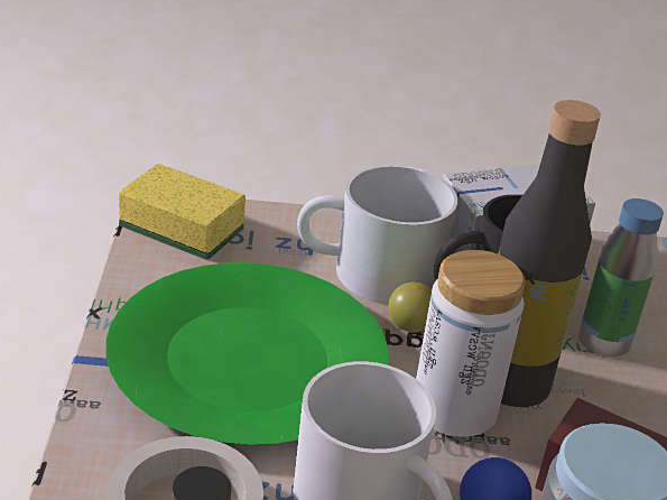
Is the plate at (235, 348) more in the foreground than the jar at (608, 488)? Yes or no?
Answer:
No.
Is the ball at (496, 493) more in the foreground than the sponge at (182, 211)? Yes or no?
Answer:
Yes.
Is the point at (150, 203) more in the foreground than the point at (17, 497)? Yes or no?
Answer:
Yes.
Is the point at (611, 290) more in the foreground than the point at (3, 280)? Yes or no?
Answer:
Yes.
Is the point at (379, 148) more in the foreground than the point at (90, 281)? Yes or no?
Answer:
No.
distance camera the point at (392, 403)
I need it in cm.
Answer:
About 75.6 cm.
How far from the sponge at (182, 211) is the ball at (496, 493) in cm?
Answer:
About 38.0 cm.
